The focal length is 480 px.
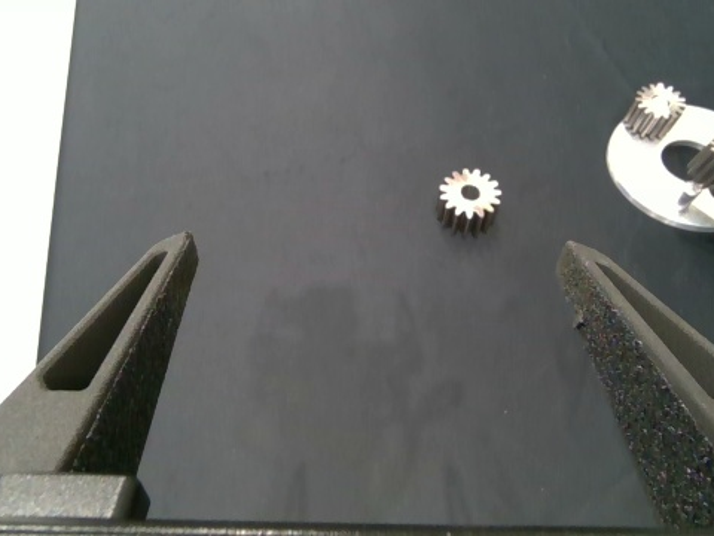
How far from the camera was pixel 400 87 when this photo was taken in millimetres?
514

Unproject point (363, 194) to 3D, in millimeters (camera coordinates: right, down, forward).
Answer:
(6, -68, 447)

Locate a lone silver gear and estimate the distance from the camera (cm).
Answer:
(467,198), 41.6 cm

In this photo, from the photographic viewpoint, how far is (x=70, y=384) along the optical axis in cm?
8.0

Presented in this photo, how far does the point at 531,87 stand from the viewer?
50.9 centimetres

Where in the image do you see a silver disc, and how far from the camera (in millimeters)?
[650, 186], 435 millimeters

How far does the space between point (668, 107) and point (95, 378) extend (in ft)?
1.651

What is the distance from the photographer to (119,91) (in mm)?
522

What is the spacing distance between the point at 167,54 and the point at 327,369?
1.387 ft

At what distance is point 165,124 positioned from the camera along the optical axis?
1.629 ft

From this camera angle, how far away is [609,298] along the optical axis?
10.4cm

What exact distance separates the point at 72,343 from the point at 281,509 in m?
0.286

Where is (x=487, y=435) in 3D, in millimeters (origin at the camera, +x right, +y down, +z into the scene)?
(92, 119, 345)

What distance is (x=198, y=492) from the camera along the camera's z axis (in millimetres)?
331

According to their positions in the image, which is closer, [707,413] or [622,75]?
[707,413]

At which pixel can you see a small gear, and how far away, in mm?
[658, 109], 435 mm

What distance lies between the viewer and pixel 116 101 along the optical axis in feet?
1.686

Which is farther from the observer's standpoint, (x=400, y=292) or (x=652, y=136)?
(x=652, y=136)

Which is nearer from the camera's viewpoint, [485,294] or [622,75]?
[485,294]

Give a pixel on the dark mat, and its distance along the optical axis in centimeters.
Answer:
(308, 149), 47.4 centimeters

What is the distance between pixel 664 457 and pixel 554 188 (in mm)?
395
